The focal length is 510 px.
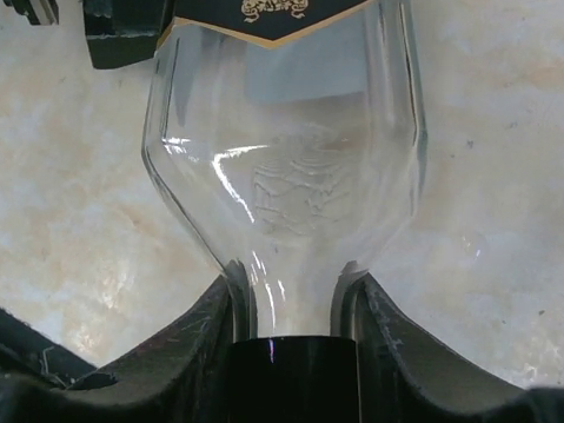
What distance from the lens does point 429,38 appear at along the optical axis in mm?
215

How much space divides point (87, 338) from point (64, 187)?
0.070 metres

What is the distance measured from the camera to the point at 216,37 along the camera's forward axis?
13.3cm

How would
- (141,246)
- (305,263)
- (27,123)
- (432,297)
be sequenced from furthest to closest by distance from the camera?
1. (27,123)
2. (141,246)
3. (432,297)
4. (305,263)

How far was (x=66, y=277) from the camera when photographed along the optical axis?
237 millimetres

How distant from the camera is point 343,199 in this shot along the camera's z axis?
13.2 centimetres

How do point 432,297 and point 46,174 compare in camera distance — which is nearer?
point 432,297

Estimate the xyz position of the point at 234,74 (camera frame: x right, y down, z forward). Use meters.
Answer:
(-0.012, -0.035, 0.133)

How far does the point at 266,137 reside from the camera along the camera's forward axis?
0.133m

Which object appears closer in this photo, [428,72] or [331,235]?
[331,235]

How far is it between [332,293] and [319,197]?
0.025m

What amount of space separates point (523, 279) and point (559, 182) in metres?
0.042

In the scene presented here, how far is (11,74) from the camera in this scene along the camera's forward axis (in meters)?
0.260

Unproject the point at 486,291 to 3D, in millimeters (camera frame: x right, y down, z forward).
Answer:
(80, 31, 195)

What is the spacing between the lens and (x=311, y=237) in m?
0.130

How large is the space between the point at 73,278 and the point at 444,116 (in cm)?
17.9

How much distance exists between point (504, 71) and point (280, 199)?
131 mm

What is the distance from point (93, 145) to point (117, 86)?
3.0 centimetres

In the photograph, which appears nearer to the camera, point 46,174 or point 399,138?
point 399,138

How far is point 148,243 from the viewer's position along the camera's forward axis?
0.755ft

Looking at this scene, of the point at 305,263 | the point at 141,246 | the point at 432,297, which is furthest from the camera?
the point at 141,246

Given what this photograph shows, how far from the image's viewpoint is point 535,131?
0.654 ft

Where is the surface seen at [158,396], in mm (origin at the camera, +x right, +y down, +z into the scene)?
(-15, 23, 63)
